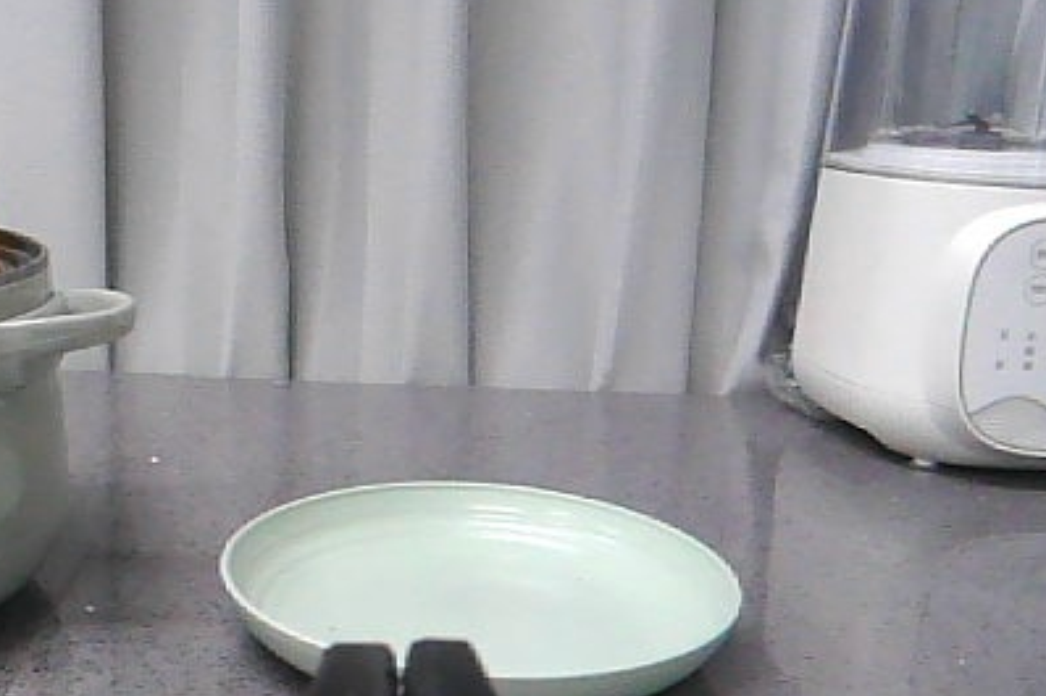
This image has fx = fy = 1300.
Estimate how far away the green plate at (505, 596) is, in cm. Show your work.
Real span ≈ 19.5 cm
Edges: (233, 538), (718, 643)
Apparent span = √((718 − 233)² + (643 − 538)²) = 496 px
Depth = focal length × real span / apparent span = 1300 × 19.5 / 496 = 51.1 cm
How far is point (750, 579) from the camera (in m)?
0.58
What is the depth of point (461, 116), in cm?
85.9
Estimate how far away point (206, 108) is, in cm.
87.3
